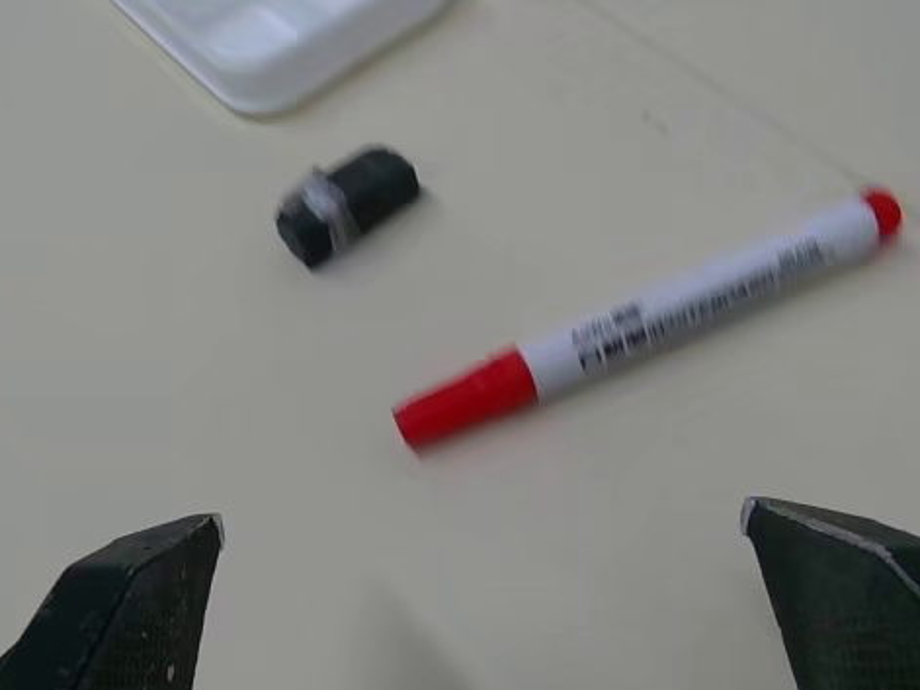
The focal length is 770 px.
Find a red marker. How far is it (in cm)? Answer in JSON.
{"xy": [524, 376], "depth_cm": 17.5}
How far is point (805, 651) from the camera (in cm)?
8.8
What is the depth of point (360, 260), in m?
0.215
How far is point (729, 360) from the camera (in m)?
0.188
